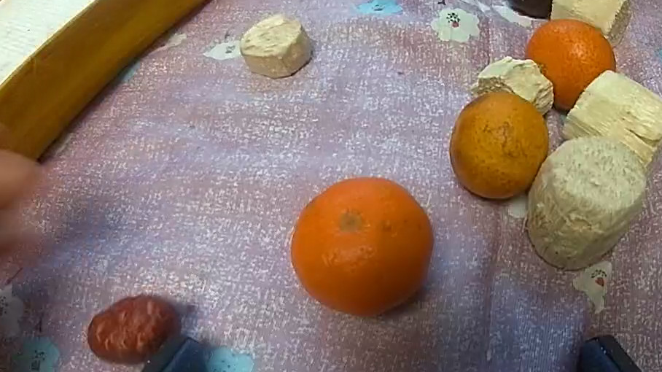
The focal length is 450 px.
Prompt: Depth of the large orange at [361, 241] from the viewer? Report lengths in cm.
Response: 10.0 cm

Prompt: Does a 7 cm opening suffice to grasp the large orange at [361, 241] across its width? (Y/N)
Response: Y

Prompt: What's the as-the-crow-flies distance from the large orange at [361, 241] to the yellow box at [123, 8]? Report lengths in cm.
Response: 15.8 cm

